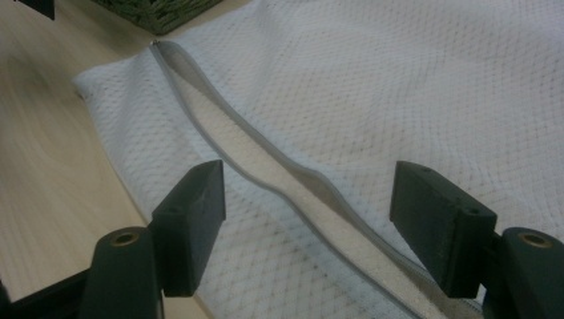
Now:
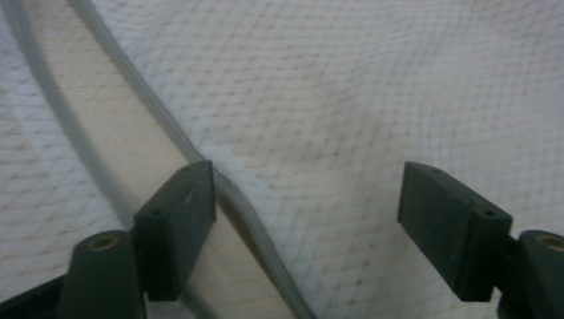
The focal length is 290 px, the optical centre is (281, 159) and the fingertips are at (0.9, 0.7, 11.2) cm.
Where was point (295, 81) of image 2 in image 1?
[339, 112]
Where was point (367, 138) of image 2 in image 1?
[389, 134]
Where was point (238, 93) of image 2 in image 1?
[306, 123]
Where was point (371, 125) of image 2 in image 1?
[390, 126]
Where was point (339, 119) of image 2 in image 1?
[369, 126]
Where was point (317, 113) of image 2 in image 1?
[355, 126]
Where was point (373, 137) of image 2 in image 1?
[392, 133]
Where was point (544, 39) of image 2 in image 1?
[499, 58]
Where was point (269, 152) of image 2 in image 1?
[331, 151]
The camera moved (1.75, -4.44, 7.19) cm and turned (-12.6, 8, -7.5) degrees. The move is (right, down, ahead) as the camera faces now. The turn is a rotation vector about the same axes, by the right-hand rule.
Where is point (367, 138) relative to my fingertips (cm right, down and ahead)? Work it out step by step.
Match in image 1: (389, 134)
Lens distortion: small
With the camera's turn undone = (389, 134) rotated by (12.6, -8, 7.5) degrees = (355, 82)
Shift in y = 82 - 138 = -56 px
Pixels from centre = 82 - 159 = -77 px
Depth = (focal length · move down - pixels from centre · move ahead) / shift = (290 · (-4.44) - (-77) · 7.19) / (-56) = (-1287.6 - (-553.63)) / (-56) = -733.97 / (-56) = 13.1 cm
Right of the camera = (x - centre x) · depth / focal length = (367 - 281) · 13.1 / 290 = 3.9 cm
Down from the camera = (y - centre y) · depth / focal length = (138 - 159) · 13.1 / 290 = -0.9 cm
From the fingertips = (right, down, depth) - fingertips = (3.9, -0.9, 13.1) - (0.9, 0.7, 11.2) = (3.0, -1.6, 1.9) cm
Would closing now pinch that exact spot? no
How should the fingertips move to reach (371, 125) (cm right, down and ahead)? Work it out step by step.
Match in image 1: (390, 126)
Lens distortion: small
With the camera's turn undone = (390, 126) rotated by (12.6, -8, 7.5) degrees = (357, 74)
Shift in y = 74 - 125 = -51 px
Pixels from centre = 74 - 159 = -85 px
Depth = (focal length · move down - pixels from centre · move ahead) / shift = (290 · (-4.44) - (-85) · 7.19) / (-51) = (-1287.6 - (-611.15)) / (-51) = -676.45 / (-51) = 13.3 cm
Right of the camera = (x - centre x) · depth / focal length = (371 - 281) · 13.3 / 290 = 4.1 cm
Down from the camera = (y - centre y) · depth / focal length = (125 - 159) · 13.3 / 290 = -1.6 cm
From the fingertips = (right, down, depth) - fingertips = (4.1, -1.6, 13.3) - (0.9, 0.7, 11.2) = (3.2, -2.3, 2.1) cm
Would closing now pinch that exact spot? no
